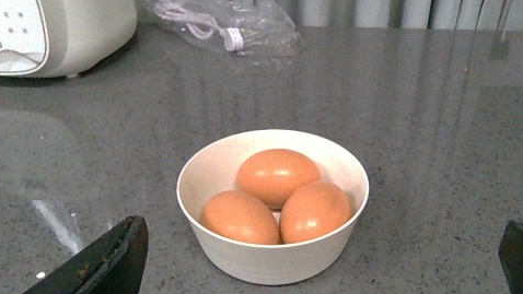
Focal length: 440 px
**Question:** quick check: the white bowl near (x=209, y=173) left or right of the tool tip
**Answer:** left

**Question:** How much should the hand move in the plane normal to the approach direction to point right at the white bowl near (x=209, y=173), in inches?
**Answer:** left: 2 inches, down: 4 inches

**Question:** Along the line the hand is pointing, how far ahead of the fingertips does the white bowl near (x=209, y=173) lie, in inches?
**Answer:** 7 inches

